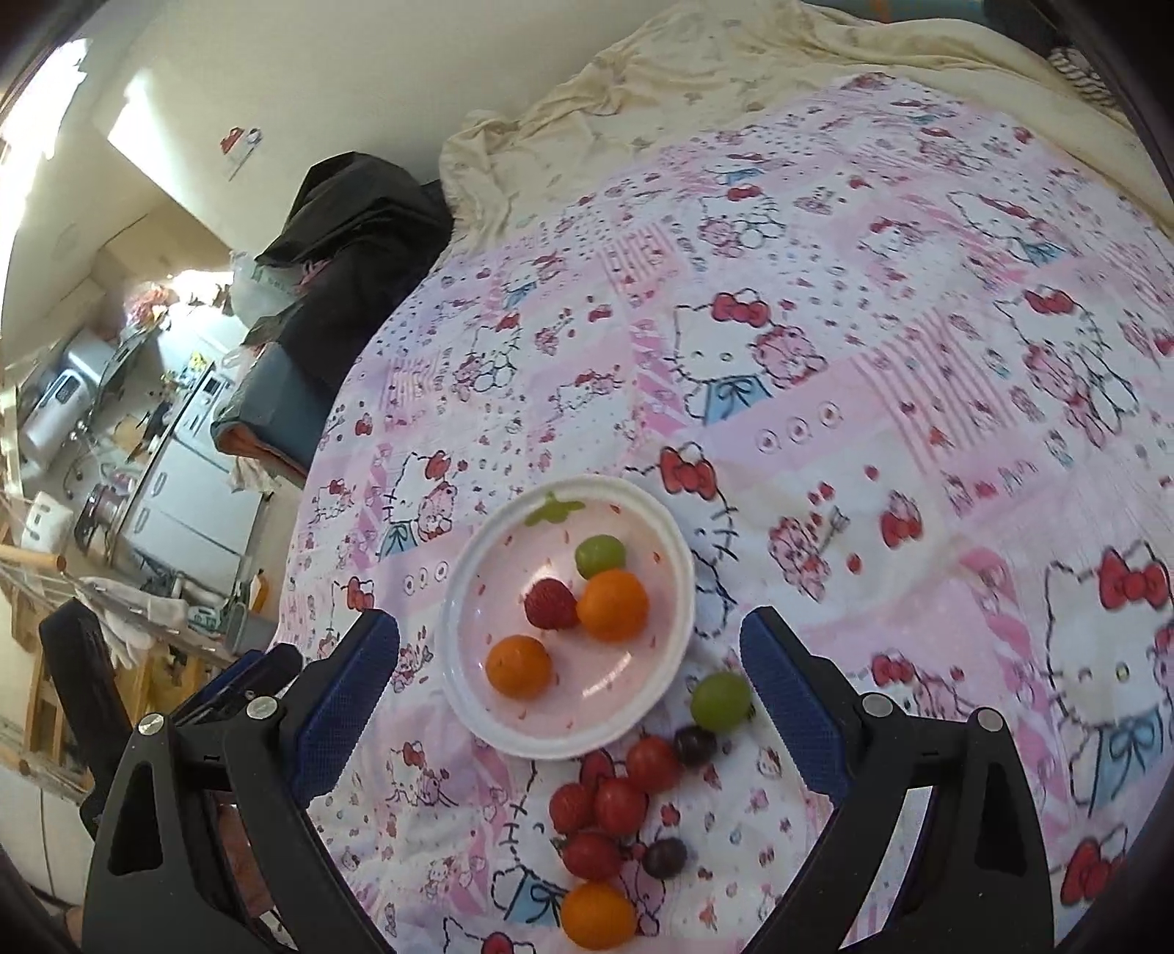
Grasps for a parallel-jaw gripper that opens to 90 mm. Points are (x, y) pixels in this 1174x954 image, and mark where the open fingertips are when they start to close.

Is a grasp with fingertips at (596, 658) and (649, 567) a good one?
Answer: Yes

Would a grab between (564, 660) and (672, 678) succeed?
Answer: No

